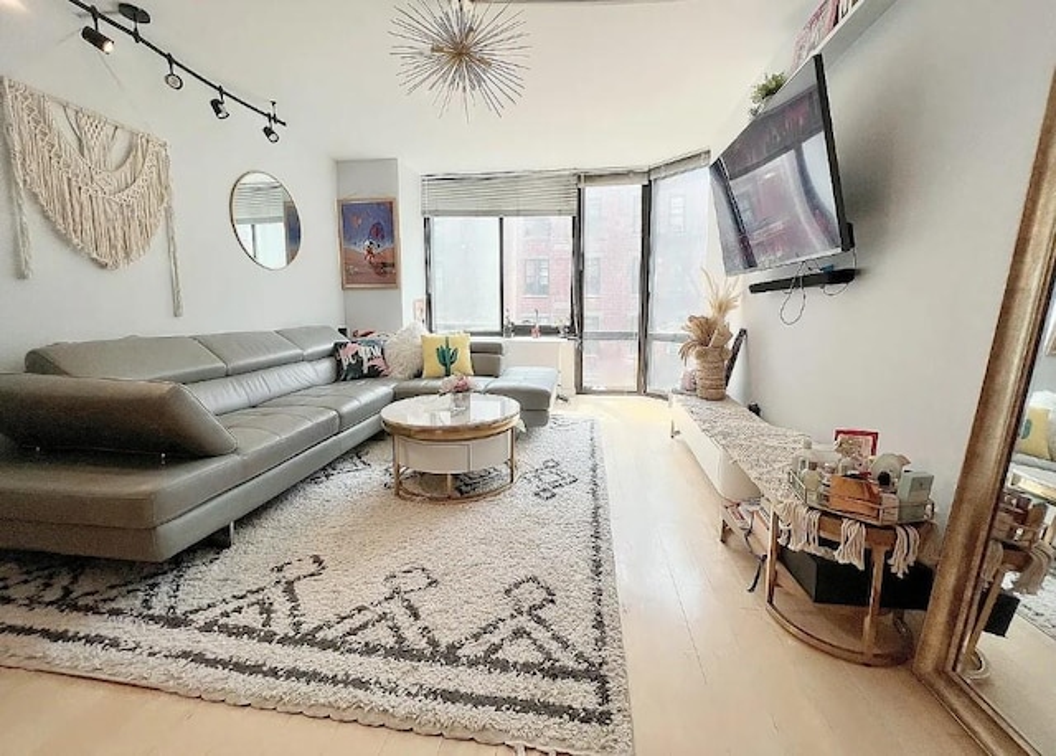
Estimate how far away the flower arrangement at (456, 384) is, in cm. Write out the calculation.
Edges: (440, 386), (473, 384)
Actual size ≈ 20.7 cm
Apparent size = sqrt((473 - 440)^2 + (386 - 384)^2) = 33 px
Focal length ≈ 470 px
Depth = focal length * actual size / apparent size = 470 * 20.7 / 33 = 294.8 cm
